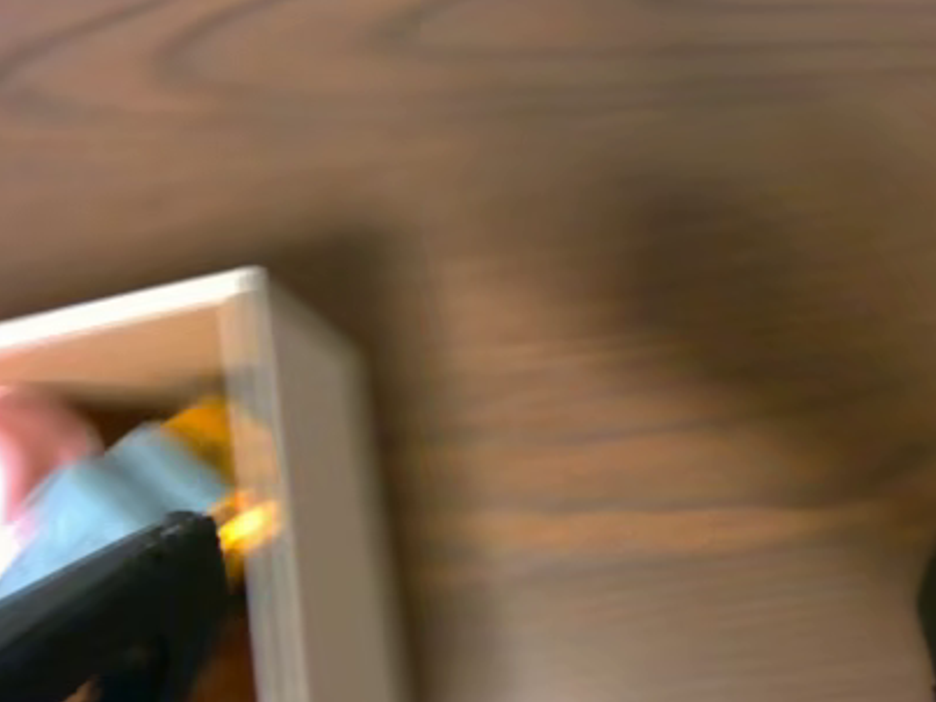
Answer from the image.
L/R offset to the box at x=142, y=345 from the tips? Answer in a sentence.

With respect to the gripper tips, the lateral displacement of the box at x=142, y=345 is 5.1 inches left.

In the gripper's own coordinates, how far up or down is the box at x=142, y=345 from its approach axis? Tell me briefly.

The gripper should go 1.4 inches down.

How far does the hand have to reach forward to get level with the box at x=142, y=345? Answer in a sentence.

Depth-wise, along the approach, the box at x=142, y=345 lies in front of the fingers by 5.1 inches.

